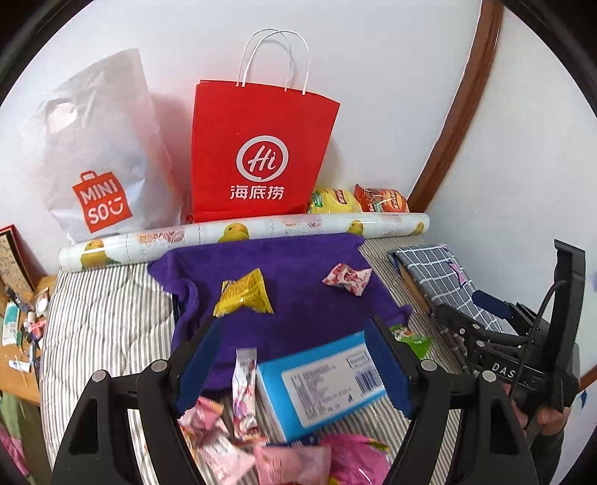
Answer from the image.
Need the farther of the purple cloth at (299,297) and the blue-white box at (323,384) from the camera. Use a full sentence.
Of the purple cloth at (299,297) and the blue-white box at (323,384), the one with the larger depth is the purple cloth.
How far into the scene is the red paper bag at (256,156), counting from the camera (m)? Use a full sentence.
From the viewpoint of this photo, the red paper bag at (256,156) is 0.331 metres away.
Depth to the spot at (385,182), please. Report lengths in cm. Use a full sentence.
Measured from the camera, the spot at (385,182) is 63.6 centimetres away.
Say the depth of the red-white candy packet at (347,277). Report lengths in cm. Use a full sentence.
The range from the camera to the red-white candy packet at (347,277) is 37.8 centimetres.
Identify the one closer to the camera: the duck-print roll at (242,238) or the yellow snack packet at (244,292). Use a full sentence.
In this photo, of the duck-print roll at (242,238) and the yellow snack packet at (244,292), the one closer to the camera is the yellow snack packet.
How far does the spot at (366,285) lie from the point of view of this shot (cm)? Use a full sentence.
The depth of the spot at (366,285) is 39.0 centimetres.
